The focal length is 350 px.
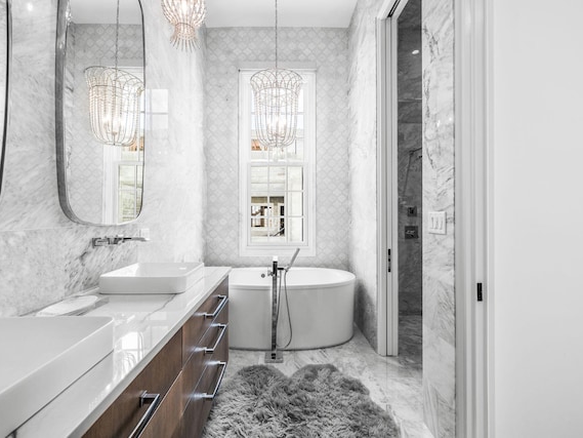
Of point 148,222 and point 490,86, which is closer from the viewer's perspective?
point 490,86

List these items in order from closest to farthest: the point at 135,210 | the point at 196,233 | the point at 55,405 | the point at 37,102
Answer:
the point at 55,405, the point at 37,102, the point at 135,210, the point at 196,233

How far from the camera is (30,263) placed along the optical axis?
1234 millimetres

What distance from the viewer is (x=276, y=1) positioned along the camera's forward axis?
3484 mm

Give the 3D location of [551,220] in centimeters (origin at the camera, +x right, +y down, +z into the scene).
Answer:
(103, 0, 143)

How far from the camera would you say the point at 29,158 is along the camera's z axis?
1240 millimetres

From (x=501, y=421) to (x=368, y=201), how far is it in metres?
1.97

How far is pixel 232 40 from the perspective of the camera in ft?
12.9

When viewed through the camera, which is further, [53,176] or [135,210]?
[135,210]

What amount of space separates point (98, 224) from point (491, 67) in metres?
1.79

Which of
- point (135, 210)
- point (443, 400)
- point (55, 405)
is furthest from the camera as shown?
point (135, 210)

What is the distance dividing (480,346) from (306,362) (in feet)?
5.28

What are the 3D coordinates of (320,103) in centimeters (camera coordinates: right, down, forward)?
(32, -129, 397)

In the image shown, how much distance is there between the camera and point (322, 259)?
157 inches

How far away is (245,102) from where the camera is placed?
3993 mm

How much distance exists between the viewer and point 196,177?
349 cm

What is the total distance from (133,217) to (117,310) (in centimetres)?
83

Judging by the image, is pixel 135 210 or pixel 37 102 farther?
pixel 135 210

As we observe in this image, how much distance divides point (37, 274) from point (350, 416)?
1.69 meters

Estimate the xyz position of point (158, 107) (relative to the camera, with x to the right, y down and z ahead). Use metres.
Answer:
(-0.94, -0.79, 2.48)

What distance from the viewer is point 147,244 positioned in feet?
7.60

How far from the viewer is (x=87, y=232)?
1626 mm

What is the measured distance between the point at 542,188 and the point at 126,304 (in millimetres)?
1739
